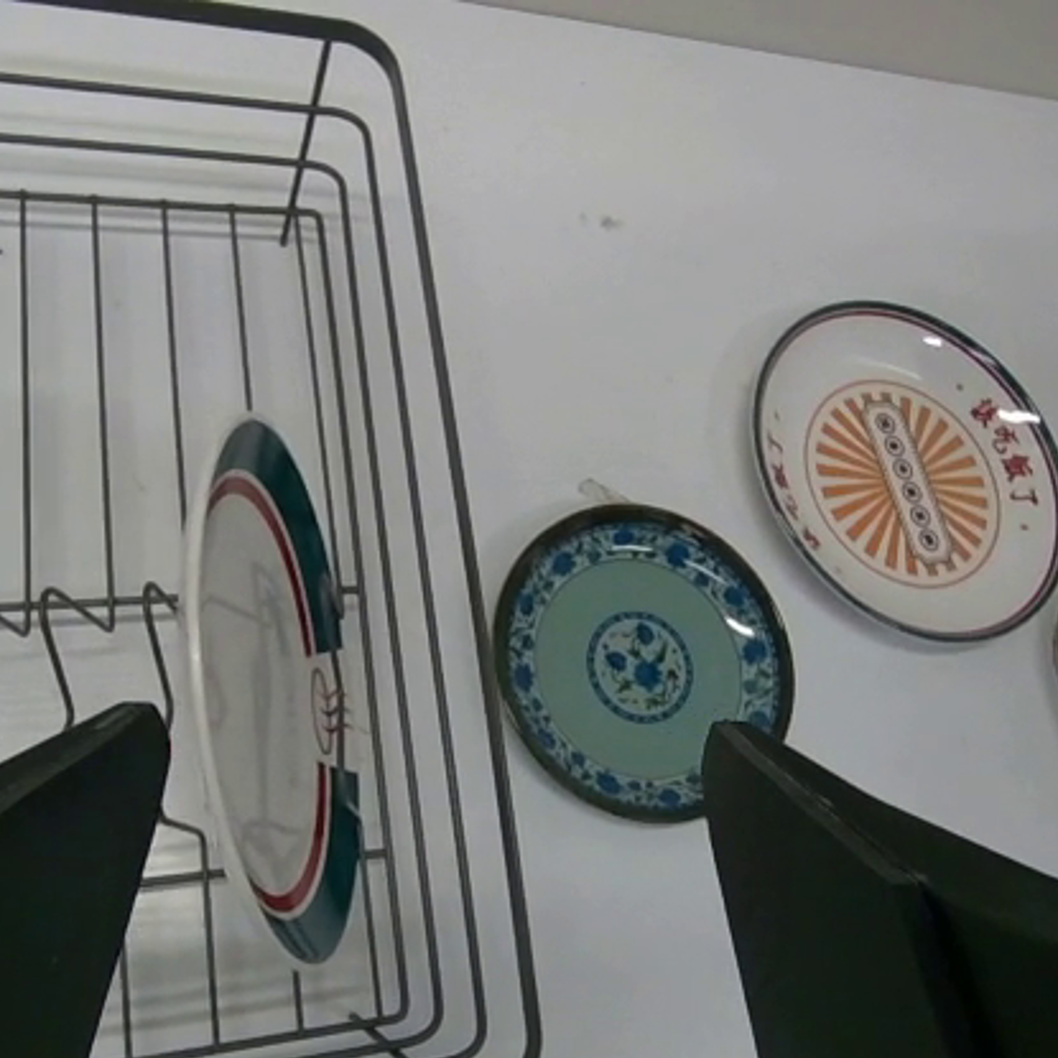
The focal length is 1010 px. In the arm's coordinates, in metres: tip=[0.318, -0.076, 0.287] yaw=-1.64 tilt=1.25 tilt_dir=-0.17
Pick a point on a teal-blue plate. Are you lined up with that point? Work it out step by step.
Teal-blue plate: at (643, 659)
Spot straight below the gripper: (283, 869)
Gap right in the image ≈ 0.170 m
Gap up in the image ≈ 0.112 m
Image right, in the arm's axes = (cos(yaw), sin(yaw)) = (cos(-1.64), sin(-1.64)) = (-0.069, -0.998)
Image up, in the arm's axes = (-sin(yaw), cos(yaw)) = (0.998, -0.069)
Move = gap right × image right + gap up × image up = 0.170 × (-0.069, -0.998) + 0.112 × (0.998, -0.069) = (0.100, -0.177) m
New position = tip + move = (0.318, -0.076) + (0.100, -0.177) = (0.418, -0.253) m
Length of the move = √(0.100² + (-0.177)²) = 0.203 m
Lined up (within 0.02 m)? 0.203 ≥ 0.02, so no
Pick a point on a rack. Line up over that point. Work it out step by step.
Rack: at (483, 651)
Spot straight below the gripper: (283, 869)
Gap right in the image ≈ 0.091 m
Gap up in the image ≈ 0.109 m
Image right, in the arm's axes = (cos(yaw), sin(yaw)) = (cos(-1.64), sin(-1.64)) = (-0.069, -0.998)
Image up, in the arm's axes = (-sin(yaw), cos(yaw)) = (0.998, -0.069)
Move = gap right × image right + gap up × image up = 0.091 × (-0.069, -0.998) + 0.109 × (0.998, -0.069) = (0.103, -0.098) m
New position = tip + move = (0.318, -0.076) + (0.103, -0.098) = (0.421, -0.174) m
Length of the move = √(0.103² + (-0.098)²) = 0.142 m
Already lined up (within 0.02 m)? 0.142 ≥ 0.02, so no
